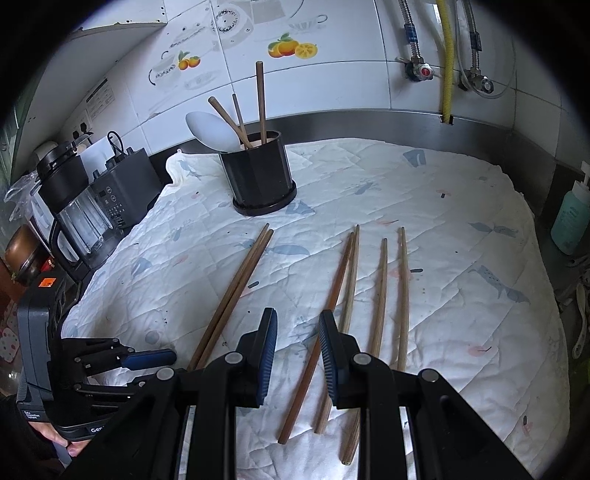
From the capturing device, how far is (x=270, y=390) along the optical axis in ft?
0.541

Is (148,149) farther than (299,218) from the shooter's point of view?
Yes

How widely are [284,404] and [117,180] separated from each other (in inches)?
21.75

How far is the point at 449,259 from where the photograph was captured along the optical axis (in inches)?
8.74

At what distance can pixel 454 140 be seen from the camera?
34.9 centimetres

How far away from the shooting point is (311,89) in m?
0.379

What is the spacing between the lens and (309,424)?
13.9 centimetres

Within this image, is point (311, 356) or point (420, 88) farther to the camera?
point (420, 88)

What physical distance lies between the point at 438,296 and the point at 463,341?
0.055 meters

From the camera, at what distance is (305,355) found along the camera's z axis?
0.184m

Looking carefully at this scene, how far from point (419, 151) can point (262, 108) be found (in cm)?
31.9

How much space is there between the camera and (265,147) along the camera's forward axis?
0.295 metres

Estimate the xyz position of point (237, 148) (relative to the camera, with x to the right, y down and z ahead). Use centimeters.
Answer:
(-8.1, -14.6, 27.8)

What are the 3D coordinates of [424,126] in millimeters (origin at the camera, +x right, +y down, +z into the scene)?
(263, -263, 353)

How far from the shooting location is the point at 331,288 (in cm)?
23.0

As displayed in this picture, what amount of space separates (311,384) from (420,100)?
521 mm

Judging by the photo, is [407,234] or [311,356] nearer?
[311,356]
